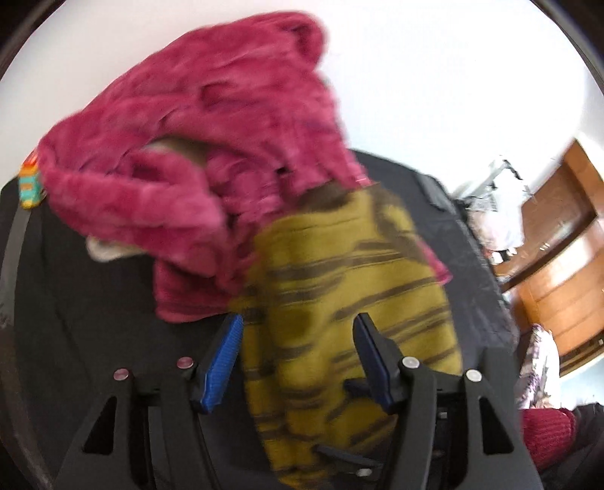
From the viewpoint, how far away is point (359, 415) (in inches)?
6.44

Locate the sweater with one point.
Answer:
[347,319]

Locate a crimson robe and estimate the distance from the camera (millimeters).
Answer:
[196, 151], 182 millimeters

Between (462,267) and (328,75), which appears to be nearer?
(328,75)

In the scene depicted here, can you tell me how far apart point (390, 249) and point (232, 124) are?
20.6 centimetres

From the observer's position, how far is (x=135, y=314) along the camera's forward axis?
17.7cm

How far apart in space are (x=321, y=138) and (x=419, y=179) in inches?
20.61

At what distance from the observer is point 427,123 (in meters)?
0.498

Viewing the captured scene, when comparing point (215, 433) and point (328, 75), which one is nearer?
point (215, 433)

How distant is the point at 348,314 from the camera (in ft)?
0.637

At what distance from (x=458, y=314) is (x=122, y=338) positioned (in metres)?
0.538

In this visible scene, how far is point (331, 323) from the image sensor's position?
7.05 inches

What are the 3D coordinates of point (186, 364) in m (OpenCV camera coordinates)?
(-0.043, 0.042, 0.071)

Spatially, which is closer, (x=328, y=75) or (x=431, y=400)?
(x=431, y=400)

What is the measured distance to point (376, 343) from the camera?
8.5cm

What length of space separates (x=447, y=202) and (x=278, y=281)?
0.748 metres

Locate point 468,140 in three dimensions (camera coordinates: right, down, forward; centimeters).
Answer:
(63.3, -42.7, 62.3)

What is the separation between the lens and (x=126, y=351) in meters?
0.157

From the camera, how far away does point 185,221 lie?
15.7cm
